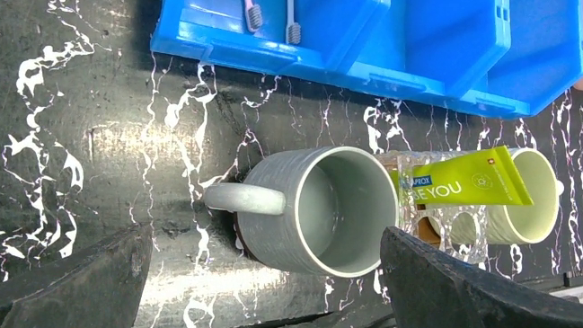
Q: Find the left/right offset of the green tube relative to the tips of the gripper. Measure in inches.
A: 5.7 inches right.
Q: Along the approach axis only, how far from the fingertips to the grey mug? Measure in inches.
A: 5.2 inches.
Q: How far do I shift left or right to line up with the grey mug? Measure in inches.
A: 1.6 inches right.
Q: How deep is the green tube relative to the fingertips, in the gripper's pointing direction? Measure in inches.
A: 3.7 inches.
